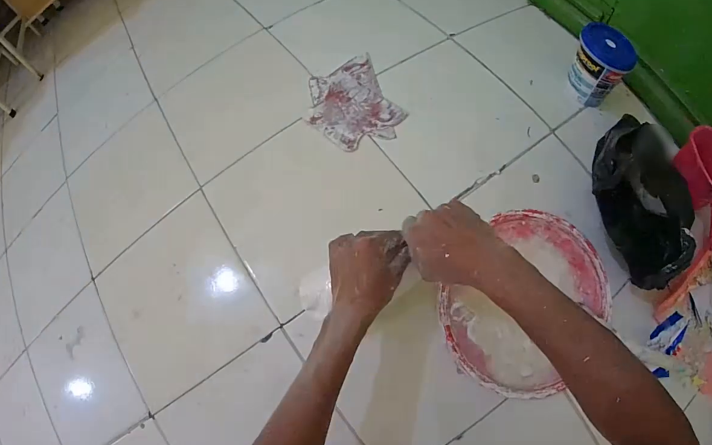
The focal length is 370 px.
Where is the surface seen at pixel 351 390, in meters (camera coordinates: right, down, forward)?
(-0.007, 0.247, 0.511)

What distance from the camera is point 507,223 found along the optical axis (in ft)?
1.834

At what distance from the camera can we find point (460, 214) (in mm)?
390

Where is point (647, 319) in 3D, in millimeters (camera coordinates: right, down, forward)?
(504, 152, 478)

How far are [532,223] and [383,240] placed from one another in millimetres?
278

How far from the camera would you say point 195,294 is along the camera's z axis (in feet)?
1.862

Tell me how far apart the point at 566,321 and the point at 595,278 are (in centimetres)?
29.5

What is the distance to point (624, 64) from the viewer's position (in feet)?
1.660

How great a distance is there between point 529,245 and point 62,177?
3.346 ft

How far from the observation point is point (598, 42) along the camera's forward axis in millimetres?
513

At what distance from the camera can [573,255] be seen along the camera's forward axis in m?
0.535

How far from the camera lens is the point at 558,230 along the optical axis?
0.544 metres

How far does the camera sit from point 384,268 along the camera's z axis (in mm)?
424

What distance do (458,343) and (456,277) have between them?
0.585ft

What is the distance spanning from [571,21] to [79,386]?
1.329 m

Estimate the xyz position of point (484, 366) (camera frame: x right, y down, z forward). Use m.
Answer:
(0.189, 0.207, 0.491)

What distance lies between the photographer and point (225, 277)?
575mm
